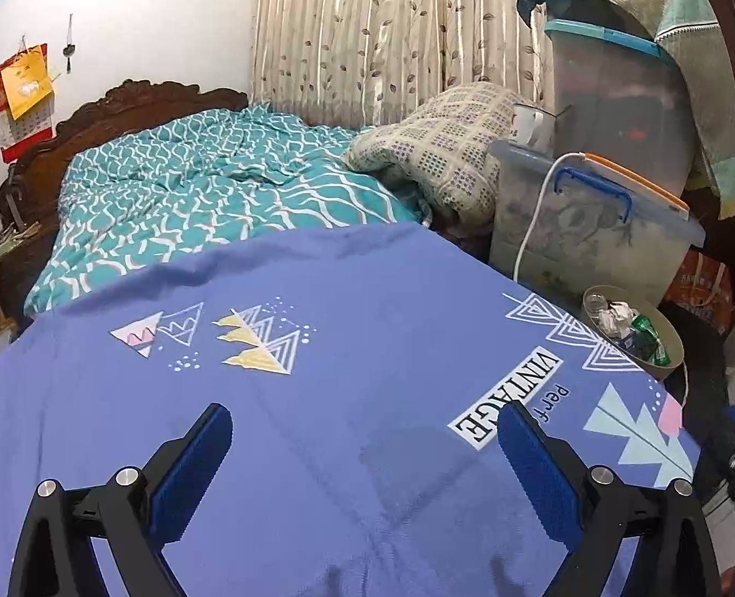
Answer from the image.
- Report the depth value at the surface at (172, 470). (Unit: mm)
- around 66mm
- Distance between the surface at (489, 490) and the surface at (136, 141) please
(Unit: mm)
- around 2139mm
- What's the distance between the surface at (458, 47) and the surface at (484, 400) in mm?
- around 1390mm
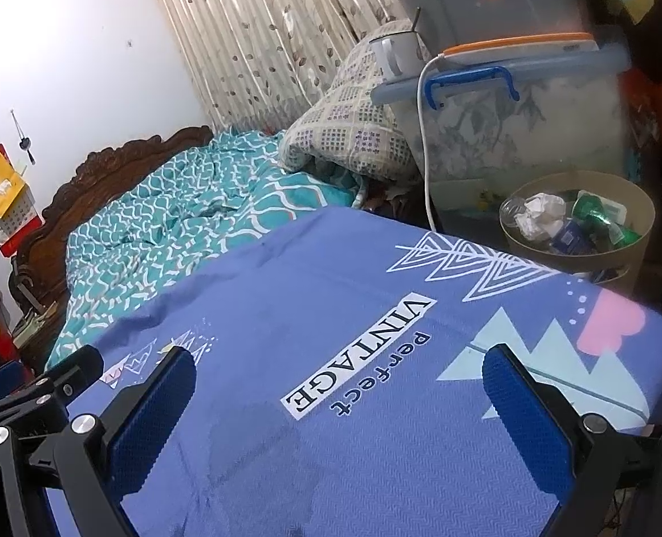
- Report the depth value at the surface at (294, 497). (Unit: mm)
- around 210mm
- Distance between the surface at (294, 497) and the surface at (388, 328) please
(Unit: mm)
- around 178mm
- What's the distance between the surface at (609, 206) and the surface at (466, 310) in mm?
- around 279mm
